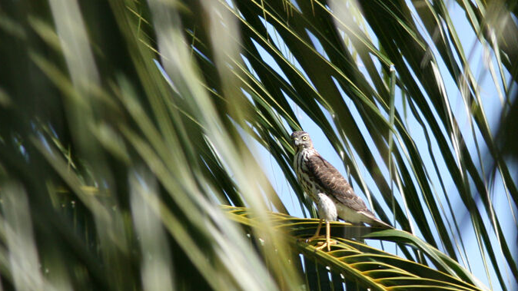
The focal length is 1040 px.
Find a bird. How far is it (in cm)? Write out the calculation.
Pixel: (328, 189)
Edge pixels: (291, 133), (353, 223)
Span in the image = sqrt((353 - 291)^2 + (223 - 133)^2) = 109 px
Physical span ≈ 25.0 cm
Depth = focal length * physical span / span in the image = 1040 * 25.0 / 109 = 238.5 cm
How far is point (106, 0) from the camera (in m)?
0.994
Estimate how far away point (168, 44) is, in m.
0.997
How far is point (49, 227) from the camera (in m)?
0.984
